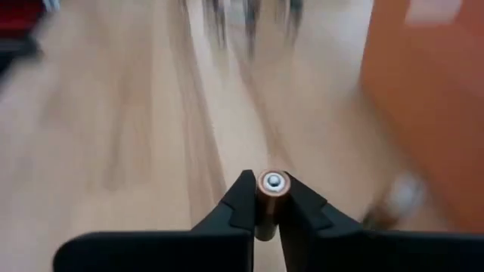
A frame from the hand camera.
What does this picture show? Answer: A black gripper holds a small copper-coloured cylinder with a silvery tip above a blurry, light wood-like surface, with an orange-brown object at the right.
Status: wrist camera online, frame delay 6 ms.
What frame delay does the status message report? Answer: The reported frame delay is 6 ms.
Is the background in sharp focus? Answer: No, the background is quite blurry.
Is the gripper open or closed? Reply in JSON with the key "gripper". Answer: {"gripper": "closed"}
In this picture, how far from the camera is the point near column 272, row 183 in inches? Answer: Seen from the camera, the point near column 272, row 183 lies at a depth of 3.4in.
